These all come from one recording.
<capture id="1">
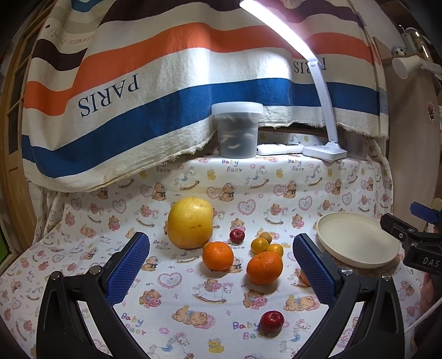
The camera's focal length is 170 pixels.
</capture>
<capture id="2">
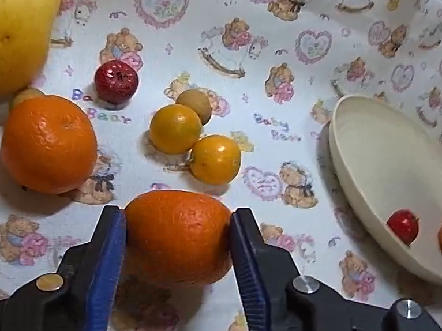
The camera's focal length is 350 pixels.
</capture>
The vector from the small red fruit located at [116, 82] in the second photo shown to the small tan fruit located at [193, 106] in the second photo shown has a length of 0.05 m.
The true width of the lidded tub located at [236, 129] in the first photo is 0.08 m.
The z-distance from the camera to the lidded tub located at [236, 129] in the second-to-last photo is 0.30 m.
